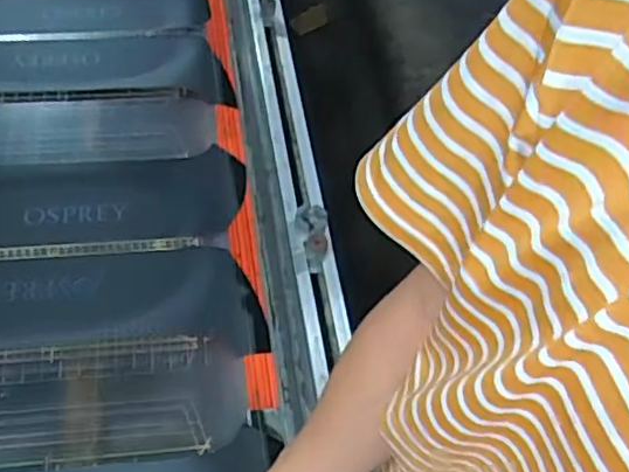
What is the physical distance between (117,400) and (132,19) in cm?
62.1

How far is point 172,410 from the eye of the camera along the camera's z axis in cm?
74.3

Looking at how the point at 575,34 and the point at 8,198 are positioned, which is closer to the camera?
the point at 575,34

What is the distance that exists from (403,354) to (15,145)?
2.178 feet

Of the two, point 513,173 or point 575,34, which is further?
point 513,173

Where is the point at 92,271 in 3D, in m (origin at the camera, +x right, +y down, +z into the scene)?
(-0.268, 0.043, 0.820)

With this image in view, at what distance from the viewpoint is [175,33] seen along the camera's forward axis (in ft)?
3.54

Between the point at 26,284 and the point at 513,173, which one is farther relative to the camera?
the point at 26,284

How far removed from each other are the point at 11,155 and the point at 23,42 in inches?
9.35

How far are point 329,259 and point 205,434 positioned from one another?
0.24 m

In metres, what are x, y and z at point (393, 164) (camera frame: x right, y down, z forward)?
(0.045, -0.043, 0.420)

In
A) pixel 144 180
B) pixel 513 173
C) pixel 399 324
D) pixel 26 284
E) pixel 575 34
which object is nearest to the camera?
pixel 575 34

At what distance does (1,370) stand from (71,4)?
2.044 ft

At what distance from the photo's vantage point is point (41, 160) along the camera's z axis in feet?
3.00

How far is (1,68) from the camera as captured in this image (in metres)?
1.00

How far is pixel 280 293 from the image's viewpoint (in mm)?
830

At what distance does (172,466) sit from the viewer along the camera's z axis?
705 mm

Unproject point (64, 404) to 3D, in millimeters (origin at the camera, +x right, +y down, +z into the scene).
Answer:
(-268, 180, 728)

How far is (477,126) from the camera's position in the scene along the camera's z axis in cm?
37.2

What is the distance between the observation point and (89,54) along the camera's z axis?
1028mm

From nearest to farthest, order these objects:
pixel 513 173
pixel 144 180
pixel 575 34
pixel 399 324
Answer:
pixel 575 34
pixel 513 173
pixel 399 324
pixel 144 180

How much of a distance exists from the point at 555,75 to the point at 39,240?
0.71 meters

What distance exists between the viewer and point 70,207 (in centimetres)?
86.7
